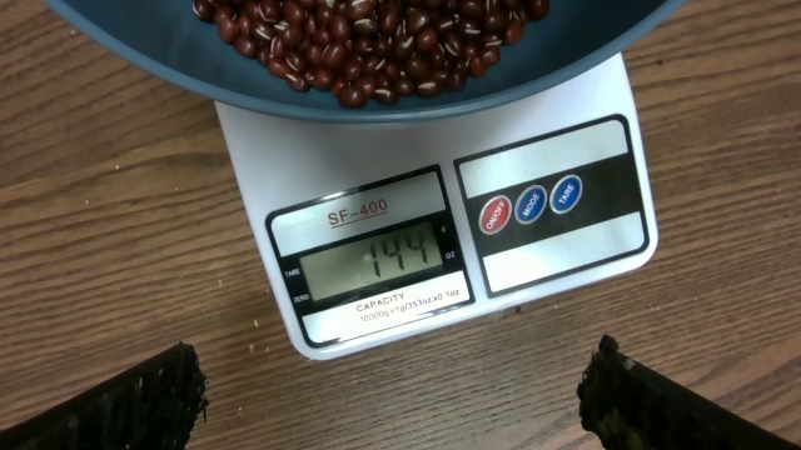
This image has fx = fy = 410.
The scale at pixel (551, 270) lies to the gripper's right.
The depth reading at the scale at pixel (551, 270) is 6in.
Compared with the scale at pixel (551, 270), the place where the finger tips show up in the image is lower.
